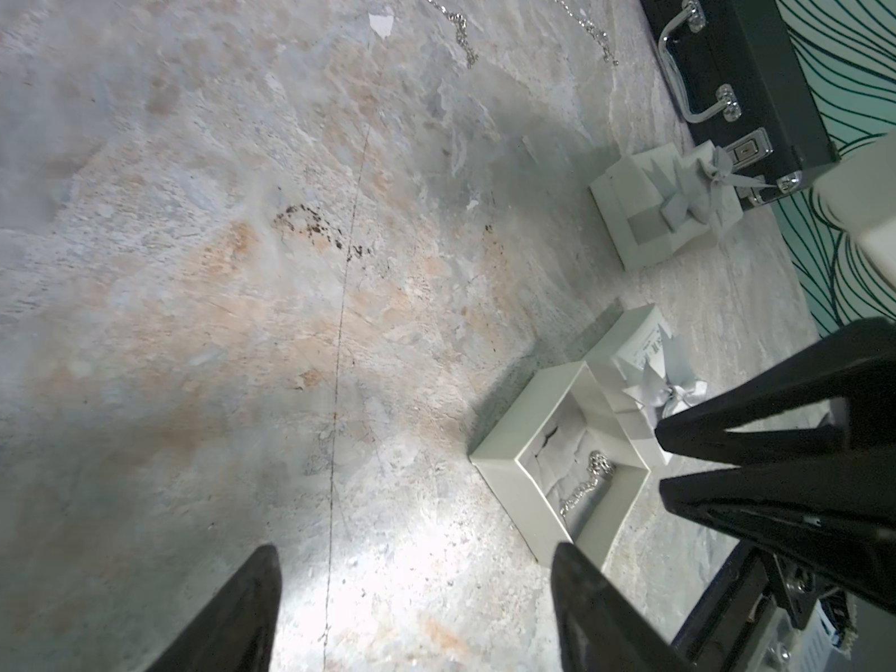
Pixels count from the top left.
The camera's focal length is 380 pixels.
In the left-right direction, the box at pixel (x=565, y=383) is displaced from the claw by 0.081 meters right.
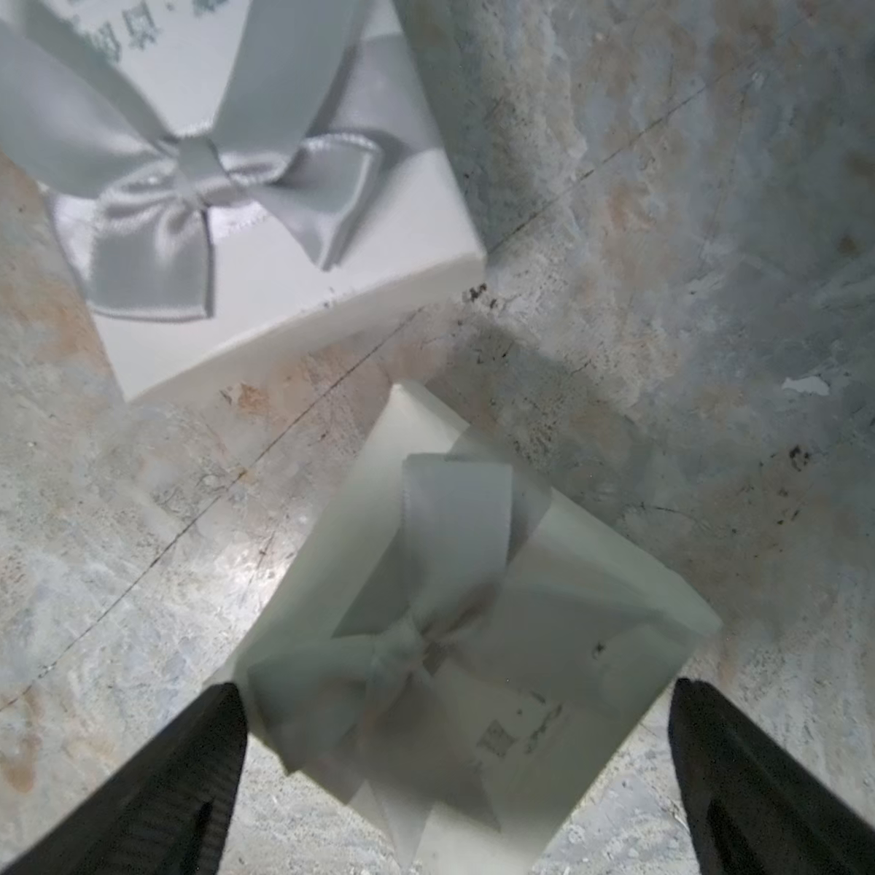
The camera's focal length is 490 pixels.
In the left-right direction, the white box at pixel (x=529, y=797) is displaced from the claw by 0.015 meters right.
